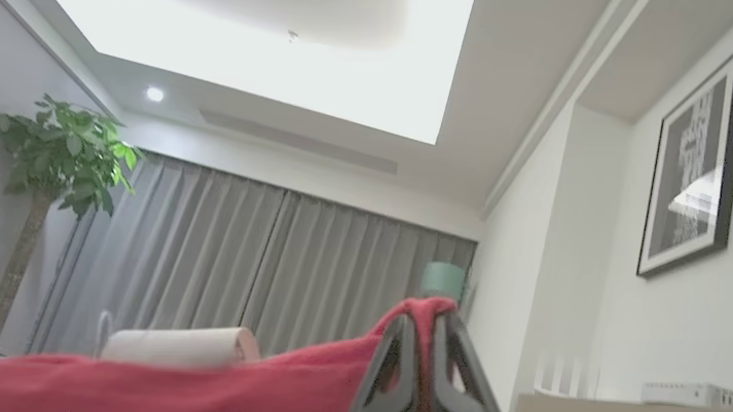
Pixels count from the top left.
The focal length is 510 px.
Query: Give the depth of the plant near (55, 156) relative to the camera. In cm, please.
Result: 321.4
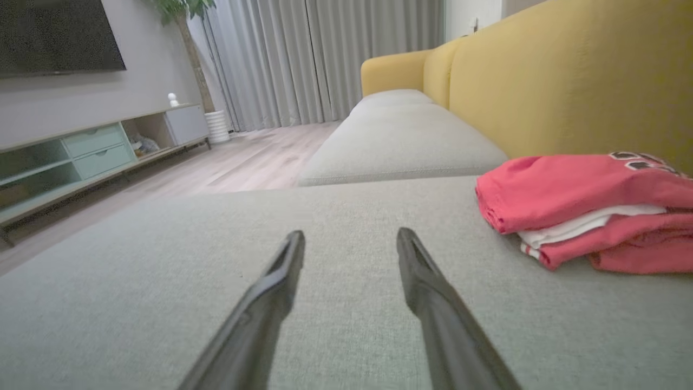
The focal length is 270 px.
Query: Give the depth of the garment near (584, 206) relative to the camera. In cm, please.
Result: 22.5
